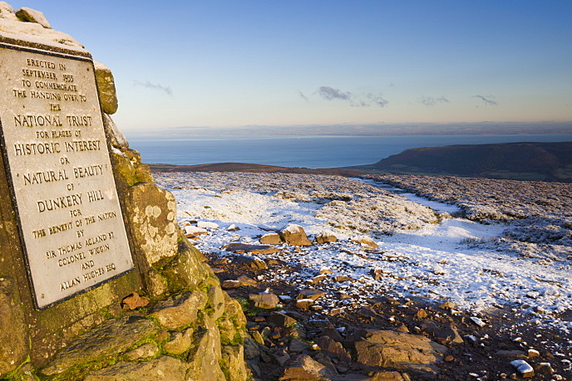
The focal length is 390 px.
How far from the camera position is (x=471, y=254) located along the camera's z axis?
44.7ft

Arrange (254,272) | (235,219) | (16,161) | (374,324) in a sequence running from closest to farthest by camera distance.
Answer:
1. (16,161)
2. (374,324)
3. (254,272)
4. (235,219)

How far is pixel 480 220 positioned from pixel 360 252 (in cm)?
993

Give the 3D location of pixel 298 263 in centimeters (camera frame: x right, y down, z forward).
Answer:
(28, 189, 1051)

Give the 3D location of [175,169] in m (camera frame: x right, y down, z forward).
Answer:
(-10.90, -2.07, 37.32)

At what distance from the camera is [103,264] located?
12.8 ft

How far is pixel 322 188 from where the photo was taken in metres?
26.1

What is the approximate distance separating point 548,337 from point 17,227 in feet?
27.5

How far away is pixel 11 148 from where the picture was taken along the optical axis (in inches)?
126

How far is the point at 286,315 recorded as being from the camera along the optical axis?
22.9 feet

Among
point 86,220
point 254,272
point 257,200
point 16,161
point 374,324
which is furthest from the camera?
point 257,200

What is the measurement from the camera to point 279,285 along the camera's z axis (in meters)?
8.93

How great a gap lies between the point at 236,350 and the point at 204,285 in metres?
0.86

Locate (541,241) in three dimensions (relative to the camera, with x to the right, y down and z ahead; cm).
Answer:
(961, 185, 1576)

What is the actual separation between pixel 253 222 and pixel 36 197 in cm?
1236

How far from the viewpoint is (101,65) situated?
444 cm

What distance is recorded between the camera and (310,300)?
810 centimetres

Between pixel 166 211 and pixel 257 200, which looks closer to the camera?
pixel 166 211

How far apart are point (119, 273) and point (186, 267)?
2.80 ft

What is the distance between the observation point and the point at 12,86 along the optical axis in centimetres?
328

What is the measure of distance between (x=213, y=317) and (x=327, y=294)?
167 inches

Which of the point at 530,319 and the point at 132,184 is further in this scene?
the point at 530,319

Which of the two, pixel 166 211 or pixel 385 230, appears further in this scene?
pixel 385 230
